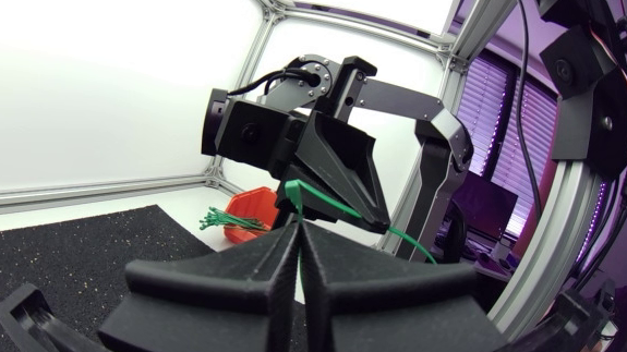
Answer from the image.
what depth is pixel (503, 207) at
~1491 mm.
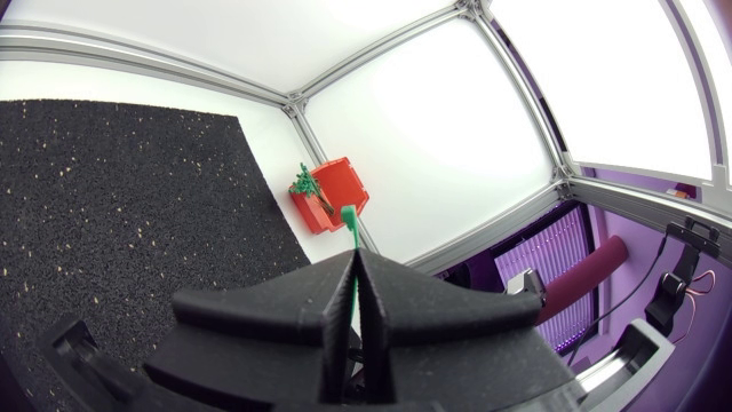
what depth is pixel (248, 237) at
~396 mm.
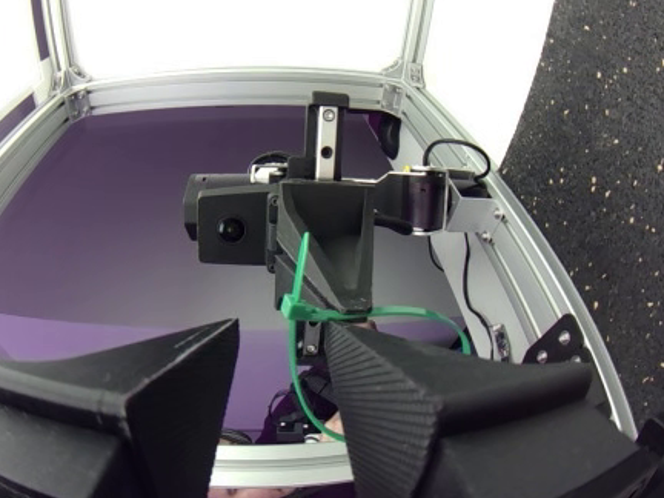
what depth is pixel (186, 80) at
~587 mm.
